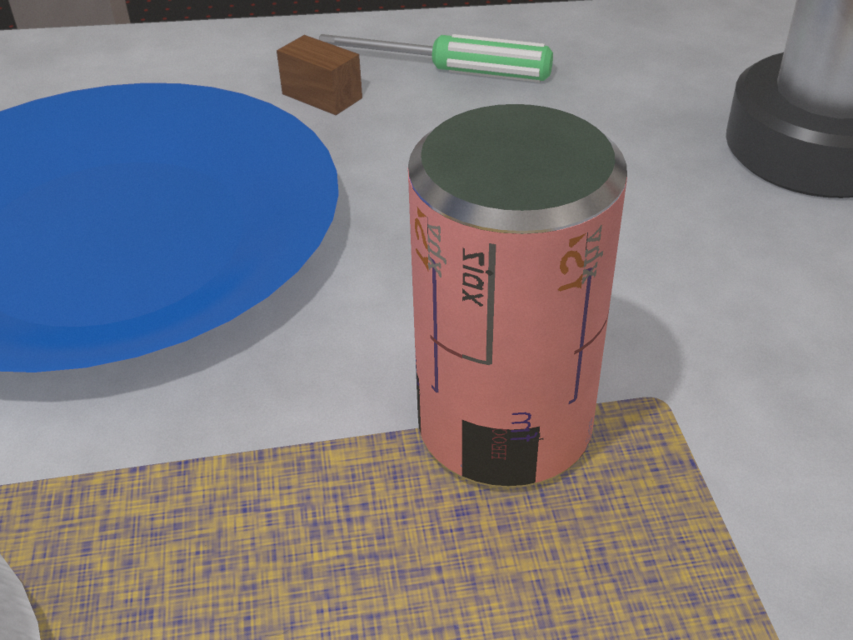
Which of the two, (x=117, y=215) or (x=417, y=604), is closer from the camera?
(x=417, y=604)

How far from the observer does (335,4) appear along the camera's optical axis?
2.66 meters

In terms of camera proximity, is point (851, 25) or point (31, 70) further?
point (31, 70)

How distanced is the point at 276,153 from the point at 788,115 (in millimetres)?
250

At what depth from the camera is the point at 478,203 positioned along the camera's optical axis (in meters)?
0.28

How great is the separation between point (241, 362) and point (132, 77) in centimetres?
26.1

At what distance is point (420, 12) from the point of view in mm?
647

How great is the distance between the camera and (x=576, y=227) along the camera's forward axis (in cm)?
28.0

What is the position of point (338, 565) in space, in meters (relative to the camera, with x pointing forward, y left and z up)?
(0.335, 0.030, -0.083)

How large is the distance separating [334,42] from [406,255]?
0.649 feet

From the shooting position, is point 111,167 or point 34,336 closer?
point 34,336

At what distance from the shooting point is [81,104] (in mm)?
528

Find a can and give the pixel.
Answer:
(511, 287)

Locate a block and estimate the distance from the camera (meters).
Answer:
(320, 74), 0.542 meters

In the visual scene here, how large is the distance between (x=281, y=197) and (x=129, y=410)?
0.14 meters

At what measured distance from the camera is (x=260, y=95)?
22.52 inches

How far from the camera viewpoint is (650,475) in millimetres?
361

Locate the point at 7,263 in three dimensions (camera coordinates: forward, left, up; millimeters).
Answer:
(455, 192, 26)

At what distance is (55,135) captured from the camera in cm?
51.8
